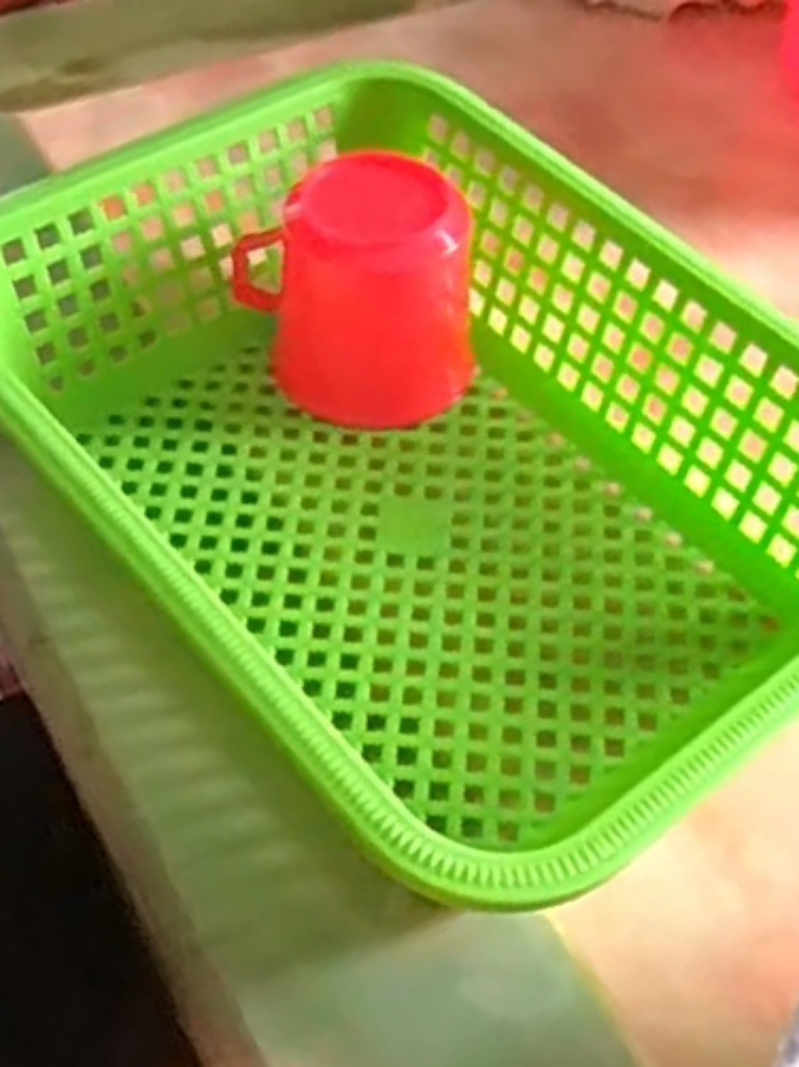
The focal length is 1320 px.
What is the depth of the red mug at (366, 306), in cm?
47.9
